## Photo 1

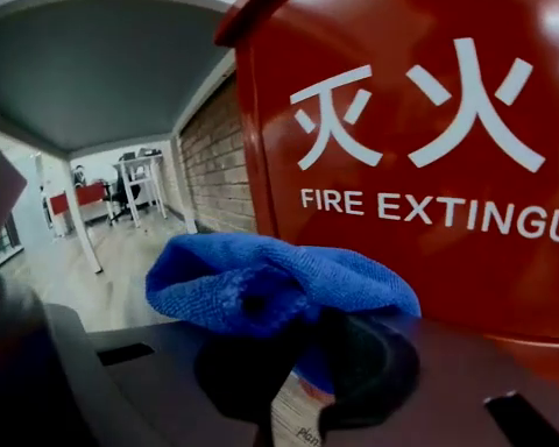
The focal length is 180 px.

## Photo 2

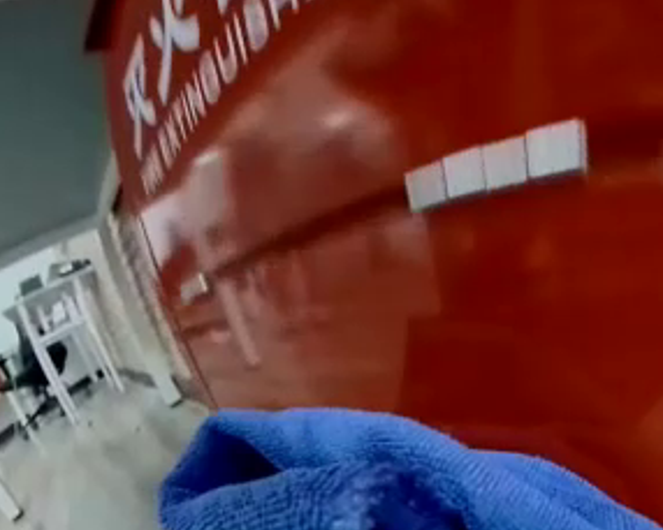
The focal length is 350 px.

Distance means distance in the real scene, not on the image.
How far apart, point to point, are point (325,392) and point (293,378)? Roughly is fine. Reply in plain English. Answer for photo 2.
Just about 2 cm.
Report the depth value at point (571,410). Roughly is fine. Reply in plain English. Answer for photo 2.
About 5 cm from the camera.
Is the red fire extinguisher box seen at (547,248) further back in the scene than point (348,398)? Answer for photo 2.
No
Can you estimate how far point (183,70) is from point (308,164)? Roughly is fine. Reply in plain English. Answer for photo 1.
Around 60 cm, point to point.
